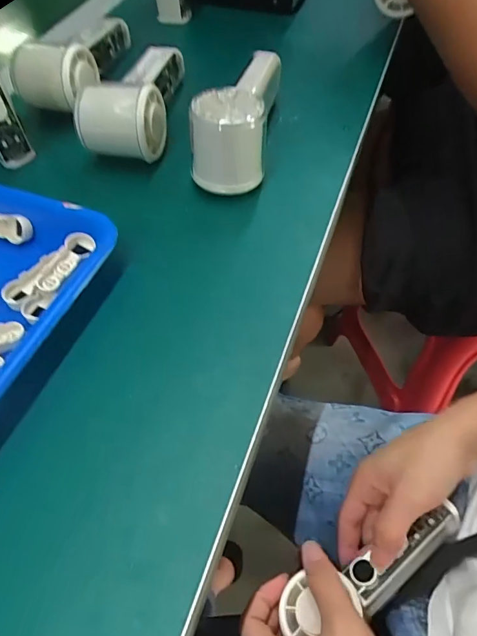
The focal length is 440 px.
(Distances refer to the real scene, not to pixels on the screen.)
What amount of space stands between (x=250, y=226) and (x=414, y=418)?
0.255 metres

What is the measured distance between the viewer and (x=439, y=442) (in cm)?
32.2

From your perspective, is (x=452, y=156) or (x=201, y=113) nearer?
(x=201, y=113)

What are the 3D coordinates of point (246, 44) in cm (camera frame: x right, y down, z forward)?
(0.9, -31.3, 51.0)

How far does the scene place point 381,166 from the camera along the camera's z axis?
0.602 metres

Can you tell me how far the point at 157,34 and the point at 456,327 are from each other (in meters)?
0.511

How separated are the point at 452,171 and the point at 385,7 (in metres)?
0.236

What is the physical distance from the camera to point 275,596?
12.58 inches

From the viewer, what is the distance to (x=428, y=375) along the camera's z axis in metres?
0.804

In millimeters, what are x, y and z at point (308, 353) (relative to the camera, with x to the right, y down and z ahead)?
(169, 87, 1075)

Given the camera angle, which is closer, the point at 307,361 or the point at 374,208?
the point at 374,208

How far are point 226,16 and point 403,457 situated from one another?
1.681ft

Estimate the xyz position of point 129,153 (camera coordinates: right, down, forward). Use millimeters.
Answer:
(-89, -135, 365)

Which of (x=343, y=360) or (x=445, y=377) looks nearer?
(x=445, y=377)

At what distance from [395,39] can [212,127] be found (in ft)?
1.000

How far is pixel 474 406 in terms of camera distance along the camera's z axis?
0.326m

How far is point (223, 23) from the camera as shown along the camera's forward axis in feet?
1.690

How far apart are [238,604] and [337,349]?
1.888 ft

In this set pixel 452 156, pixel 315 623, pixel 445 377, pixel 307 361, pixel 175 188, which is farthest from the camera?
pixel 307 361

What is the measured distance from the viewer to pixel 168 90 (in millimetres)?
413

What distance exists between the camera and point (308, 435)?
0.452m

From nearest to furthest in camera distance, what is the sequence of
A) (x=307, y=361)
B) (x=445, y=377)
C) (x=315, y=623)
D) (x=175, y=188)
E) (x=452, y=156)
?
1. (x=315, y=623)
2. (x=175, y=188)
3. (x=452, y=156)
4. (x=445, y=377)
5. (x=307, y=361)

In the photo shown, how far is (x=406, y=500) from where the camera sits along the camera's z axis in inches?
12.29
